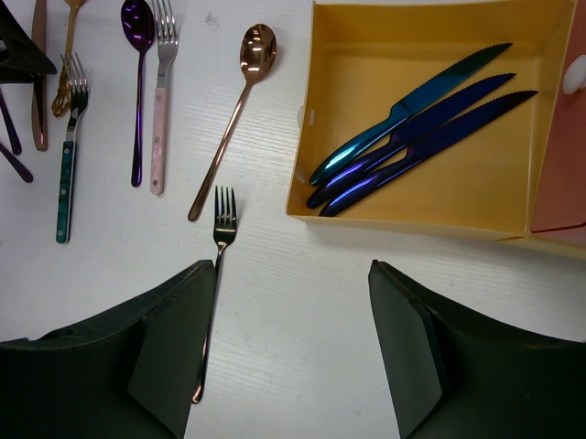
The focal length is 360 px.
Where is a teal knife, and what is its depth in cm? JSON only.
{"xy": [454, 75], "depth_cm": 32.4}
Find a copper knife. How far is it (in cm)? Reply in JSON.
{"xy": [39, 17], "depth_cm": 44.0}
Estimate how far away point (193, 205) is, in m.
0.369
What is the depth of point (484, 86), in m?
0.317
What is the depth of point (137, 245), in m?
0.380
